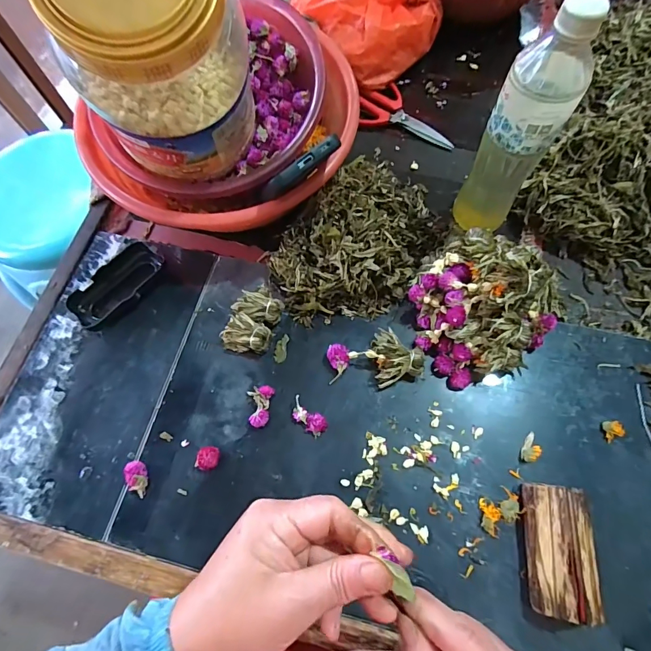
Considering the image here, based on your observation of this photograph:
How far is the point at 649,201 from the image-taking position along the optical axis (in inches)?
17.28

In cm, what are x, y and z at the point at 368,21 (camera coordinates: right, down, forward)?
(5.4, -38.7, 50.7)

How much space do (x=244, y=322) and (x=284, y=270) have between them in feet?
0.237

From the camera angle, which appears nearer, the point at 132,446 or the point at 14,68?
the point at 132,446

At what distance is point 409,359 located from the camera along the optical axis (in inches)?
15.42

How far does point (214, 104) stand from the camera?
0.346m

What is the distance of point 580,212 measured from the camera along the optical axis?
442mm

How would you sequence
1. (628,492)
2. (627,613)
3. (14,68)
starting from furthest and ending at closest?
(14,68)
(628,492)
(627,613)

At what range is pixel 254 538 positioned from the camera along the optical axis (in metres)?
0.223

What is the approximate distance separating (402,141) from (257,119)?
205mm

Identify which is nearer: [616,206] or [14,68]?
[616,206]

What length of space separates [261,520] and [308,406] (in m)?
0.175

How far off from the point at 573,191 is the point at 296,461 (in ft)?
1.373

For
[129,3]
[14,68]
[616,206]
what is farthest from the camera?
[14,68]

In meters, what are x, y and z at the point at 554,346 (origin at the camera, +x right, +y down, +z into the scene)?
(0.239, 0.022, 0.417)

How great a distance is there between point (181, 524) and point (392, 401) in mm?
230

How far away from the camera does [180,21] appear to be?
251mm

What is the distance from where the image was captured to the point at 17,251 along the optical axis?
77.1 cm

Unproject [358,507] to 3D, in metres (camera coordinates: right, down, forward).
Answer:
(0.030, 0.166, 0.364)

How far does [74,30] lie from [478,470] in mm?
453

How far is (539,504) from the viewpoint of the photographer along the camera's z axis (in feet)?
1.110

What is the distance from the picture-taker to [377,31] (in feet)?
1.667

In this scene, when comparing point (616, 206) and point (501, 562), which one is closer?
point (501, 562)
